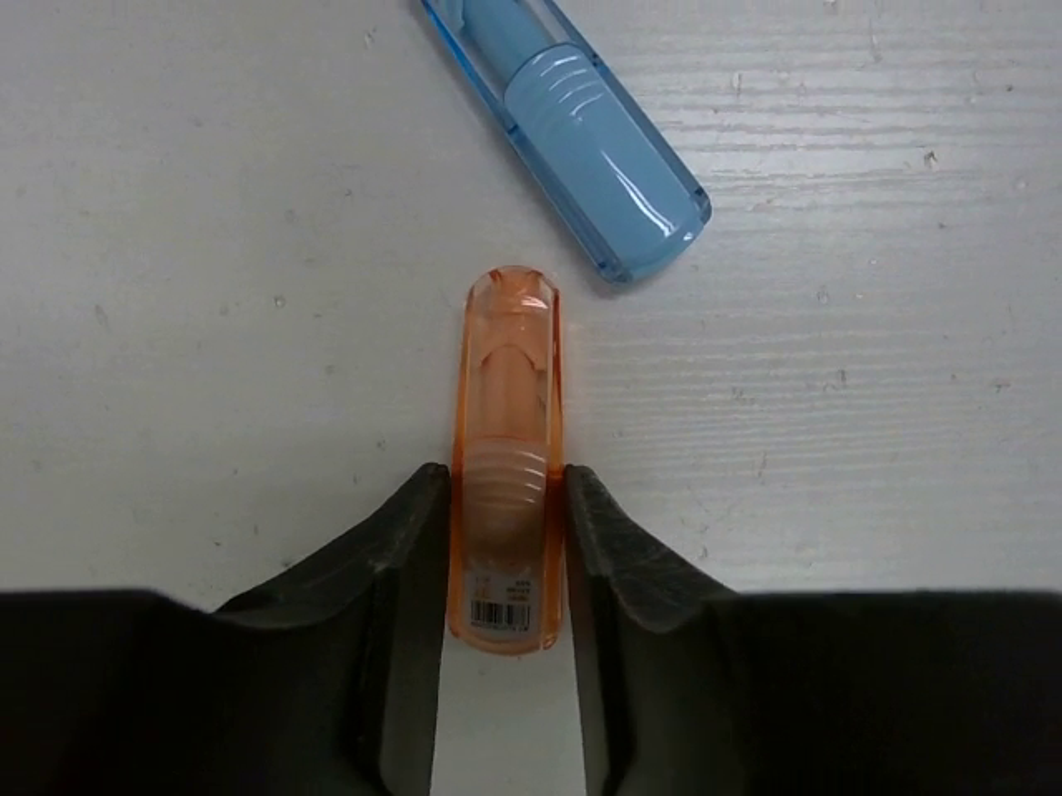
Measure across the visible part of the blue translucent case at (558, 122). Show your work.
Real size ≈ 2.4 cm
Edge pixels: (517, 151), (618, 82)
Apparent size = √((618 − 517)² + (151 − 82)²) = 122 px
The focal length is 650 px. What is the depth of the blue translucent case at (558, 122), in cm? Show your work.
Distance = focal length × real size ÷ apparent size = 650 × 2.4 ÷ 122 = 12.8 cm
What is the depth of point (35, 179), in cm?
14.9
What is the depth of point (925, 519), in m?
0.15
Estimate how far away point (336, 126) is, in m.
0.14
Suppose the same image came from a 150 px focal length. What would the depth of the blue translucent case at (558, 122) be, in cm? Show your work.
Distance = focal length × real size ÷ apparent size = 150 × 2.4 ÷ 122 = 3.0 cm
